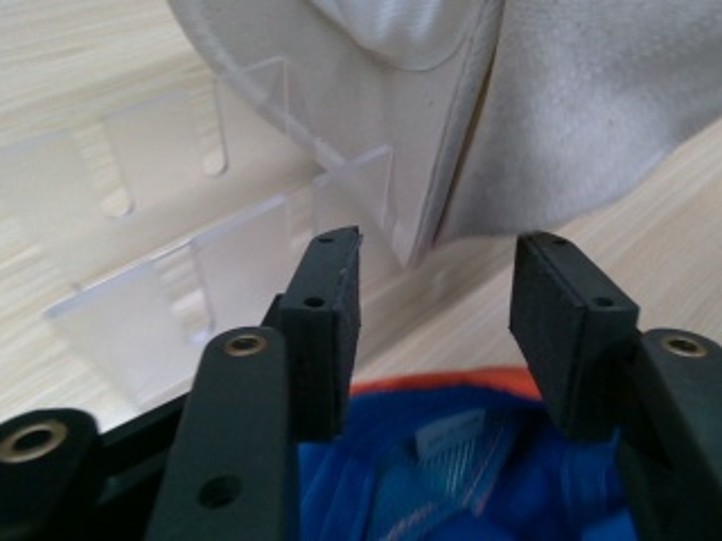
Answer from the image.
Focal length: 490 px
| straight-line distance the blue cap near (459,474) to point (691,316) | 5.0 inches |
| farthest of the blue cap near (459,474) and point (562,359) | the blue cap near (459,474) |
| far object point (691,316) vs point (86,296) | point (691,316) |
